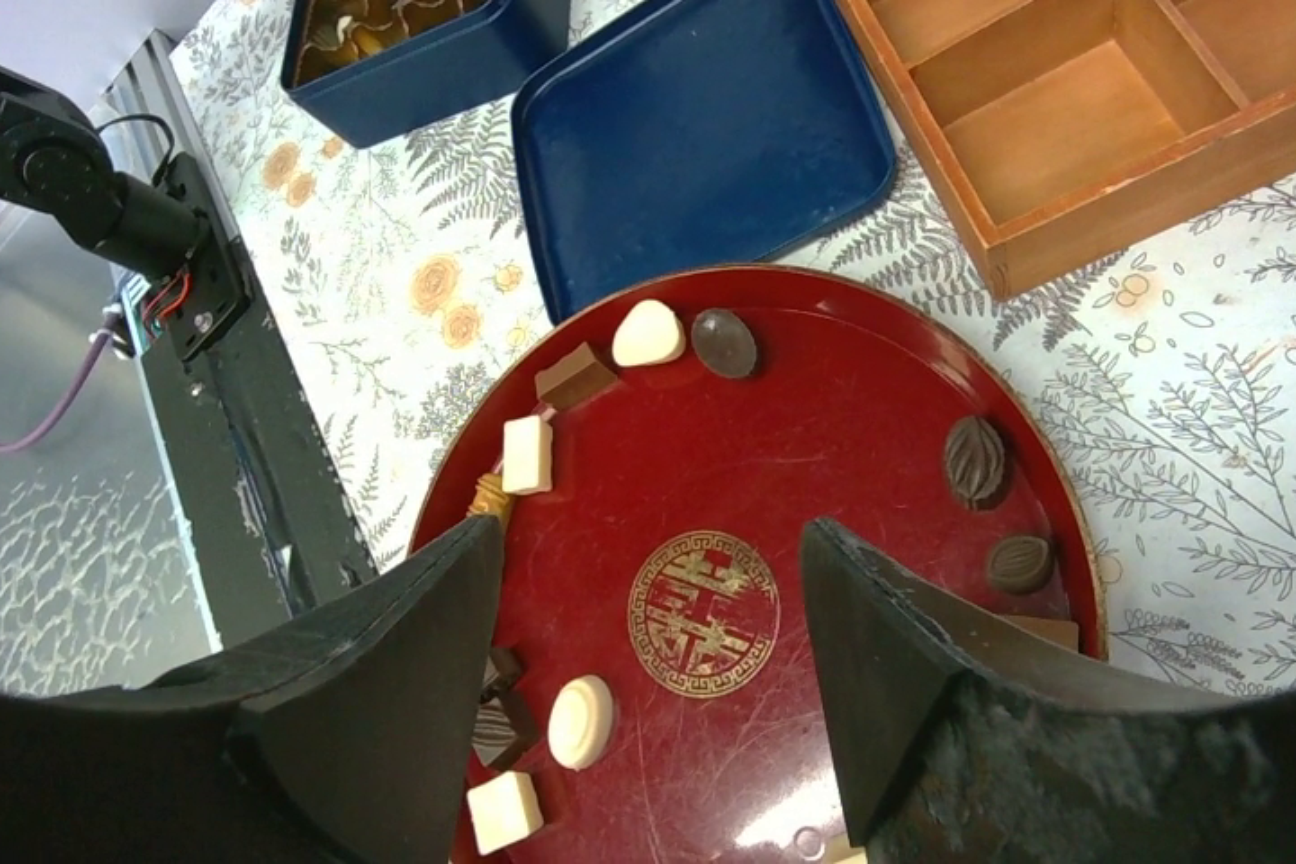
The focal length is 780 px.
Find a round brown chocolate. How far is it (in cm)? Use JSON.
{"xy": [722, 341], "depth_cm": 33.9}
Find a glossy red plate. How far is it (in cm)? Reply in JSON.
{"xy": [706, 459], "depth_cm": 35.1}
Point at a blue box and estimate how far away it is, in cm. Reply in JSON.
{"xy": [463, 63], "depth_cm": 46.0}
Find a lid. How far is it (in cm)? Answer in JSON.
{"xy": [701, 135], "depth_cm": 40.4}
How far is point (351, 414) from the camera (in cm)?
46.9
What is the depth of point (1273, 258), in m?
0.27
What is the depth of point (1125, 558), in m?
0.27
